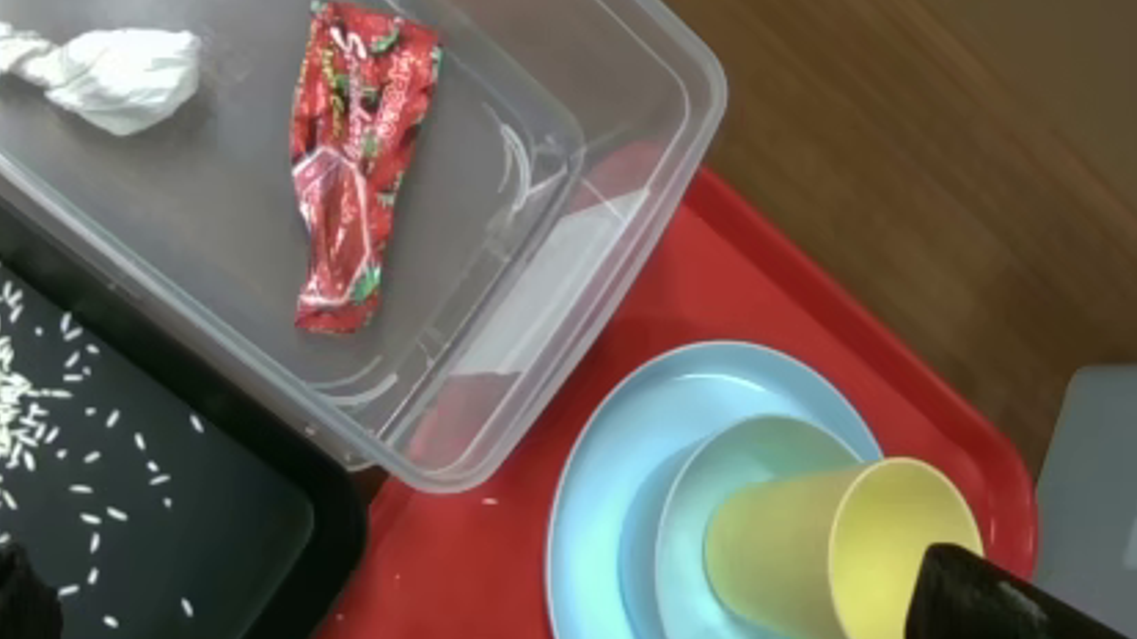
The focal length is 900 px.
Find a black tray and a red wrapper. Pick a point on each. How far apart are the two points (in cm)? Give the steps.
Black tray: at (251, 546), depth ≈ 31.9 cm
Red wrapper: at (367, 75), depth ≈ 35.8 cm
Gap in the image plane ≈ 18.1 cm
Depth gap = 35.8 − 31.9 = 3.9 cm
Total distance = √(gap in the image plane² + depth gap²) = √(18.1² + 3.9²) = 18.5 cm
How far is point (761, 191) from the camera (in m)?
0.450
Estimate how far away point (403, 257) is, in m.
0.363
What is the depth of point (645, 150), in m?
0.337
